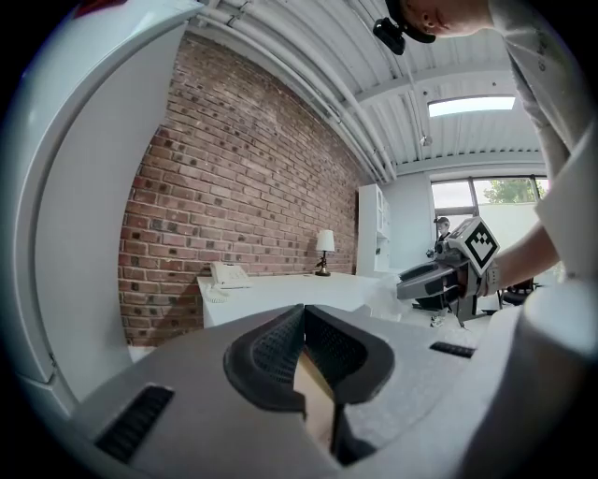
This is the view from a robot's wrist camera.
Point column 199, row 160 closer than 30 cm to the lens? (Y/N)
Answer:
N.
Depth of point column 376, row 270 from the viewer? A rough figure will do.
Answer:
Around 160 cm.
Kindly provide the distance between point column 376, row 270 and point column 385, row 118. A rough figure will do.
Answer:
It comes to 217 cm.
